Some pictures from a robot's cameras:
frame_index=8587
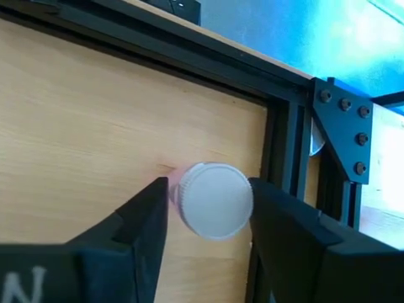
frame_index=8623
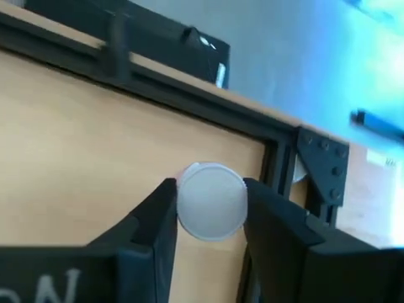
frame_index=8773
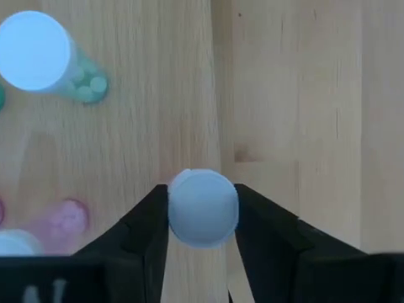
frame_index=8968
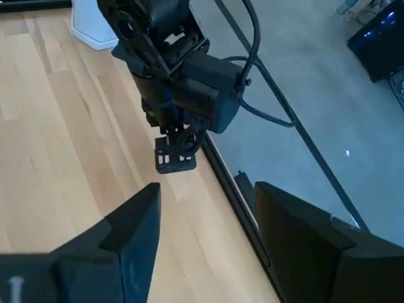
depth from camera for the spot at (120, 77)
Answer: 58.6 cm.
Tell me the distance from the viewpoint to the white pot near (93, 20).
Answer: 52.3 cm.
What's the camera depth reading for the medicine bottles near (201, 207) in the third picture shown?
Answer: 9.1 cm.
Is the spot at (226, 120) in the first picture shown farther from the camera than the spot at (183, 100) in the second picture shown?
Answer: Nope.
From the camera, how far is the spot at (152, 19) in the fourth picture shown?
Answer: 23.9 cm.
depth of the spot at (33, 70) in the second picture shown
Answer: 19.1 cm.
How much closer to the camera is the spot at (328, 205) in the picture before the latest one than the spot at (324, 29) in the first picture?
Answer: 119.1 cm.
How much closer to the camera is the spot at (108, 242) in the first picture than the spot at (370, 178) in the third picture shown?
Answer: 15.2 cm.
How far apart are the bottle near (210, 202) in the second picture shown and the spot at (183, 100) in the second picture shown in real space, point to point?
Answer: 14.5 cm.
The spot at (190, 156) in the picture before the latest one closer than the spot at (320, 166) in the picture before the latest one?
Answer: Yep.
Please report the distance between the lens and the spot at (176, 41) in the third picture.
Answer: 15.0 cm.
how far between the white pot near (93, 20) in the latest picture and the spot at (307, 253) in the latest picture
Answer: 58.8 cm.
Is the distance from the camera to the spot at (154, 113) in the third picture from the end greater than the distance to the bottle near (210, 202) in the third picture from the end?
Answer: Yep.
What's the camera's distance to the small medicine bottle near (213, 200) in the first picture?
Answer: 9.3 cm.
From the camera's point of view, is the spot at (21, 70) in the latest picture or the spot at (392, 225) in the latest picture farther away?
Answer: The spot at (392, 225) in the latest picture.
